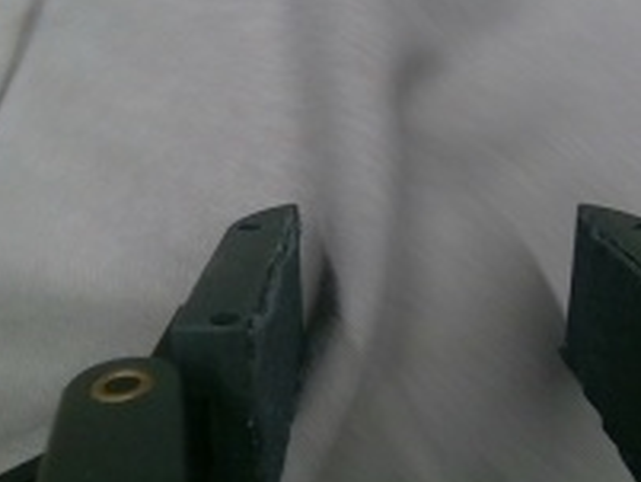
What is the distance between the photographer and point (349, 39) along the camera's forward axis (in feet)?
0.400

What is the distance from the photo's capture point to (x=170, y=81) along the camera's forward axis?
0.409ft

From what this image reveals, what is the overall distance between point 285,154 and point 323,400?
1.62 inches

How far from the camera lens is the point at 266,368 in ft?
0.253

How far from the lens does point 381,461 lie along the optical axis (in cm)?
9.8

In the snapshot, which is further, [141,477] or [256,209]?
[256,209]

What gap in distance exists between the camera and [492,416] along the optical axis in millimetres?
100

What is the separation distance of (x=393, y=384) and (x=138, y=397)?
44 millimetres

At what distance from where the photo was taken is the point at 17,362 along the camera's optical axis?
0.101 m

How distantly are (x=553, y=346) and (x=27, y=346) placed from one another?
7.8 cm

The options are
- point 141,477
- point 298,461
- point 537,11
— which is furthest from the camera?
point 537,11

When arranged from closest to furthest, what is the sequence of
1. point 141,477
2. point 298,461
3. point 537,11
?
point 141,477
point 298,461
point 537,11

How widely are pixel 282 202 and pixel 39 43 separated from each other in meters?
0.054

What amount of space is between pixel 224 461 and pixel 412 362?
36 mm

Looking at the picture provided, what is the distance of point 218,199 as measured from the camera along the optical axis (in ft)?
0.376

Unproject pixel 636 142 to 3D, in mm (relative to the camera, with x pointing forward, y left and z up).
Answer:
(127, -60, 19)

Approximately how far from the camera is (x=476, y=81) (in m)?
0.135

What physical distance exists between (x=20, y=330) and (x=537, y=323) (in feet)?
0.254

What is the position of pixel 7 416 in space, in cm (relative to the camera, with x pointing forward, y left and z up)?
(9.9, 4.2, -2.4)

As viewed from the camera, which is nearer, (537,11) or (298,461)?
(298,461)

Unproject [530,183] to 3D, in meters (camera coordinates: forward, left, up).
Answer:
(0.115, -0.036, 0.010)

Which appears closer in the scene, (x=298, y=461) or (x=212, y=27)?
(x=298, y=461)

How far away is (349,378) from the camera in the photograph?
0.100 meters
